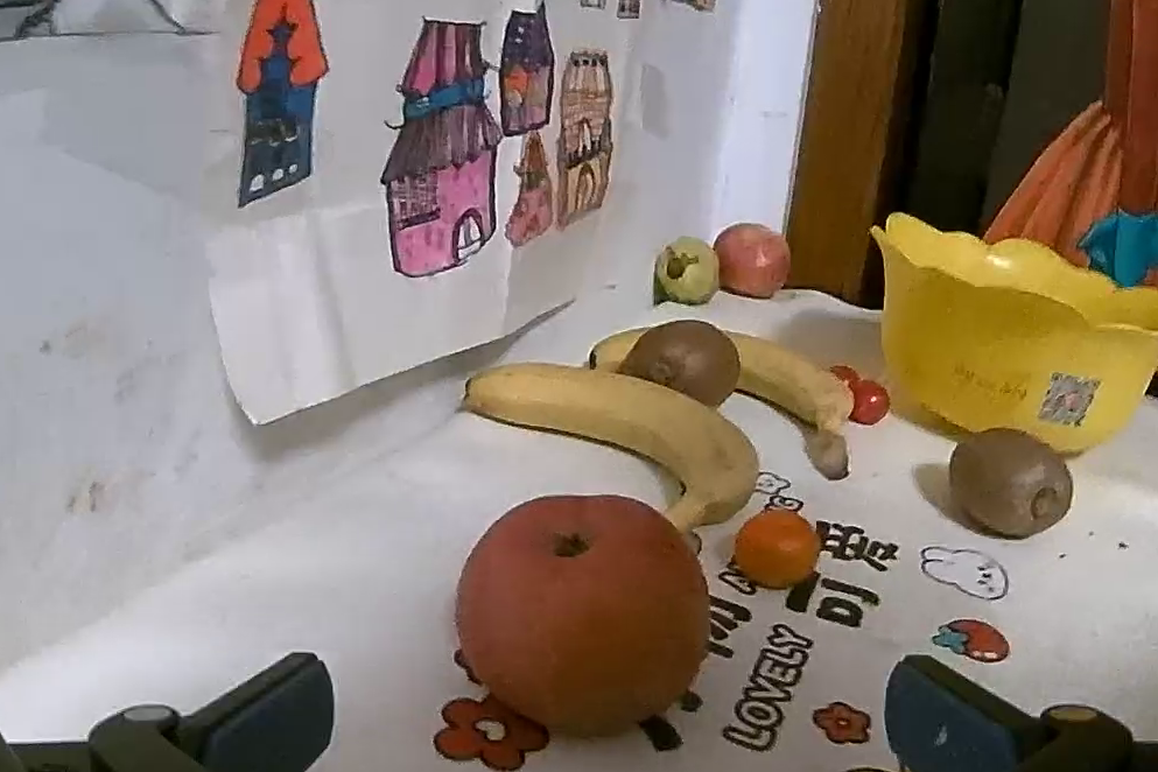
Could you tell me the width of the large red apple at [585, 609]?
0.068 meters
Which sits closer to the camera, the yellow bowl or the brown round fruit at [1012, 482], in this frame?
The brown round fruit
Please determine how far apart the large red apple at [585, 609] and the banana at [631, 414] are.
0.195 meters
Tell me the distance from the viewpoint to the banana at [631, 414].
0.397 meters
